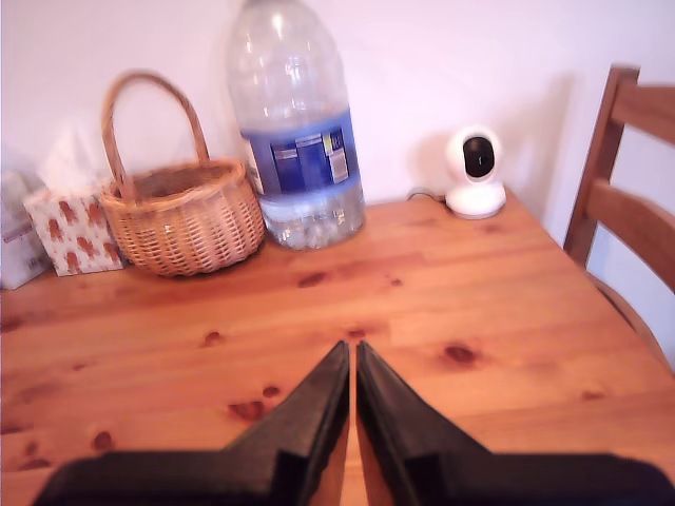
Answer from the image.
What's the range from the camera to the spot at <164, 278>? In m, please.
0.687
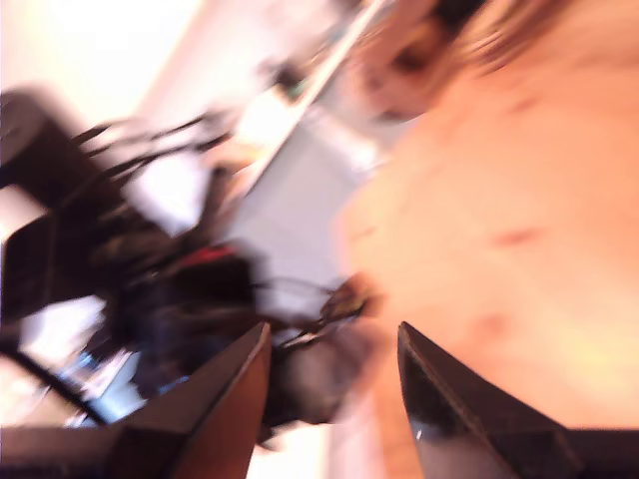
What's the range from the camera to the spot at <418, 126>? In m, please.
0.890
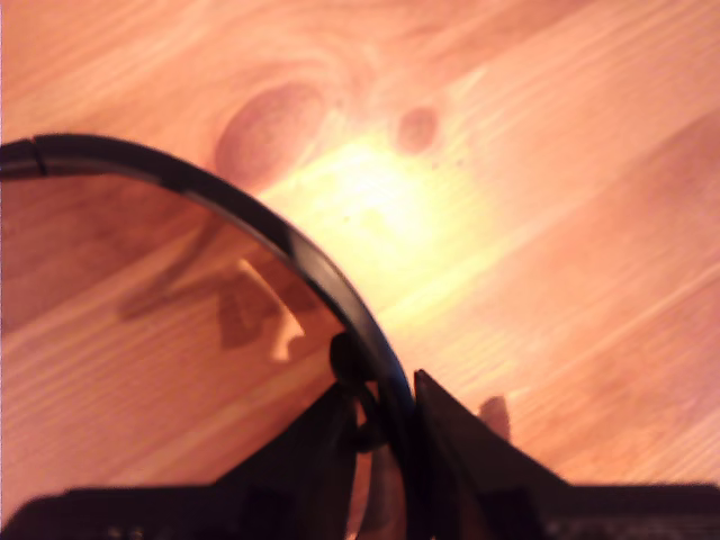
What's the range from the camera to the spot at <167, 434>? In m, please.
0.136
